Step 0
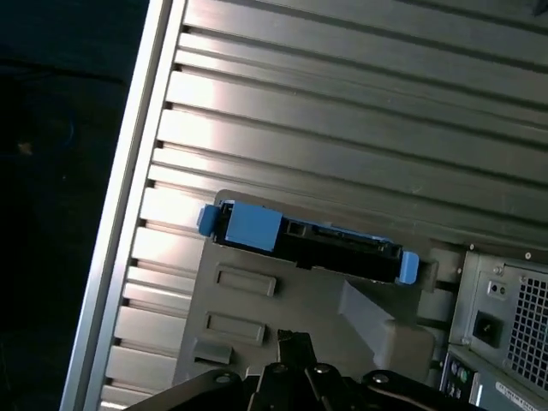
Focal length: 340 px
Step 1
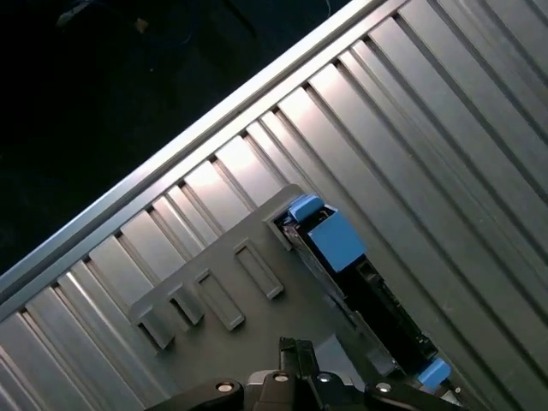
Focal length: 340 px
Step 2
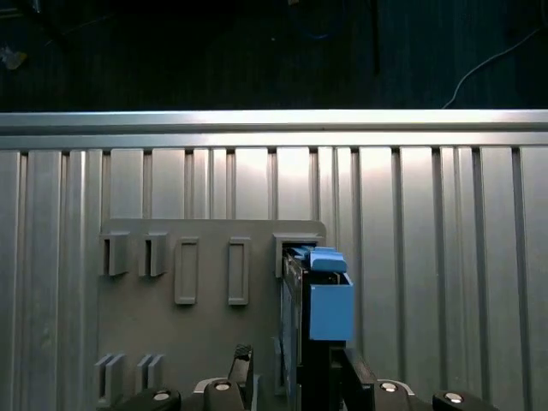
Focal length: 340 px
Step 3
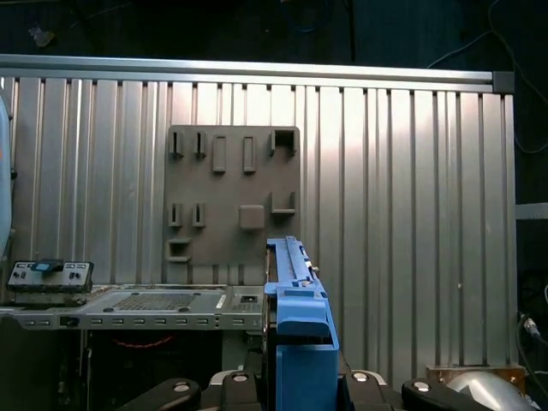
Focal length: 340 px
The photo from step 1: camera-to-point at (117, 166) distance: 117 centimetres.
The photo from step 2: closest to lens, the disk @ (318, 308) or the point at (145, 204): The disk @ (318, 308).
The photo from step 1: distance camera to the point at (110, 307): 33 centimetres.
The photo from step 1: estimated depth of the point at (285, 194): 33 centimetres.
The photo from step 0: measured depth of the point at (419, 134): 34 centimetres.
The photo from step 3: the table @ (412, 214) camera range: 55 centimetres.
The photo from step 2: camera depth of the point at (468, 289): 32 centimetres.
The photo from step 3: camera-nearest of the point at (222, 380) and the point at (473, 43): The point at (222, 380).
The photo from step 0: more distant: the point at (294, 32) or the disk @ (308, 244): The point at (294, 32).
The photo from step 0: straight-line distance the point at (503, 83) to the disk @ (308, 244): 31 centimetres.
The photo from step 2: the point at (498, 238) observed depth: 32 centimetres.
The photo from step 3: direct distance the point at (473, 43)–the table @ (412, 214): 131 centimetres.
